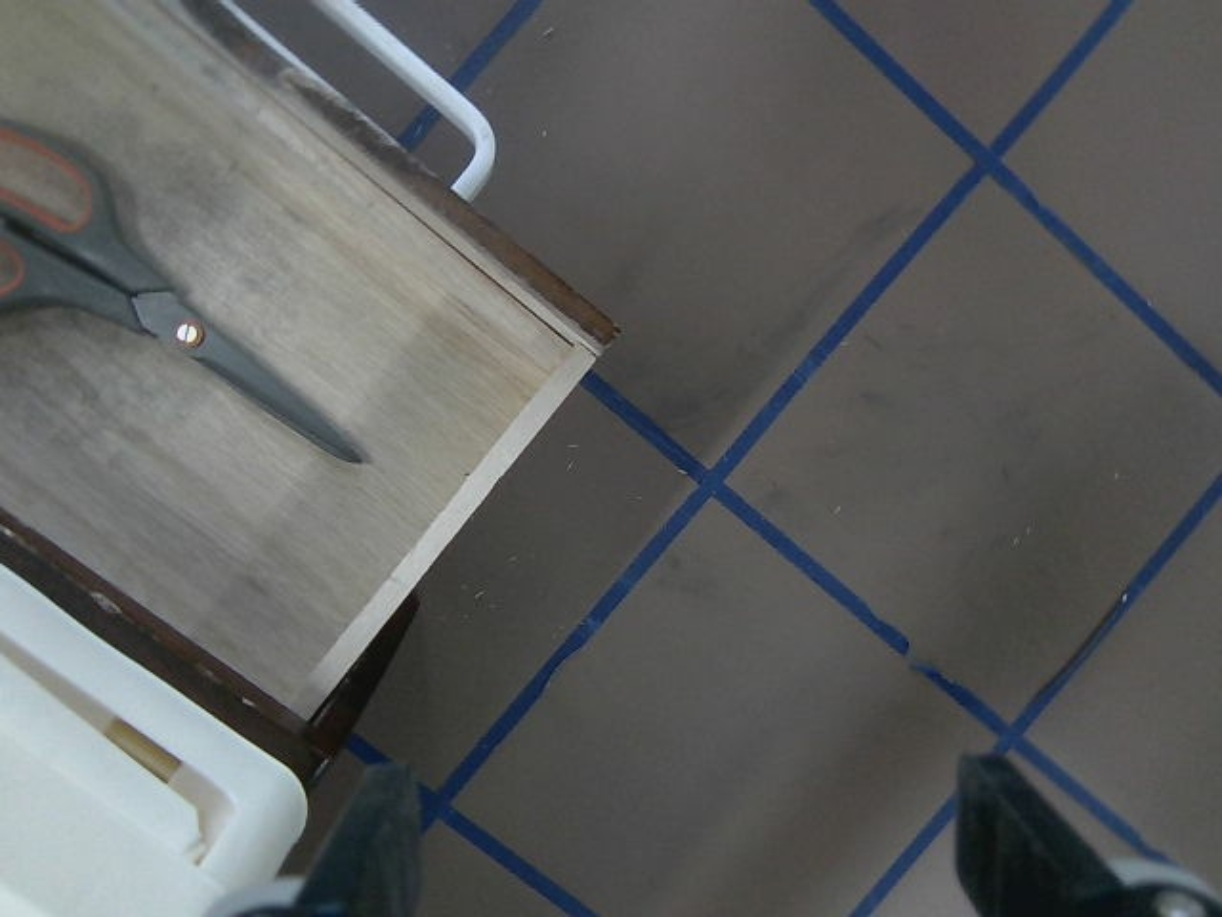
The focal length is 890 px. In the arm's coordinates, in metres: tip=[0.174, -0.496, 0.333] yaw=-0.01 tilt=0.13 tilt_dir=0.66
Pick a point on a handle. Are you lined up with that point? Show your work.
Handle: at (52, 191)
Spot straight below the gripper: (580, 552)
Gap right in the picture ~ -0.209 m
Gap up in the picture ~ 0.163 m
Picture right, in the arm's axes = (cos(yaw), sin(yaw)) = (cos(-0.01), sin(-0.01)) = (1.000, -0.010)
Picture up, in the arm's axes = (-sin(yaw), cos(yaw)) = (0.010, 1.000)
Move = gap right * picture right + gap up * picture up = -0.209 * (1.000, -0.010) + 0.163 * (0.010, 1.000) = (-0.207, 0.165) m
Target = tip + move = (0.174, -0.496) + (-0.207, 0.165) = (-0.033, -0.331) m
Distance to move = sqrt((-0.207)**2 + 0.165**2) = 0.265 m
Lined up (within 0.02 m)? 0.265 >= 0.02, so no
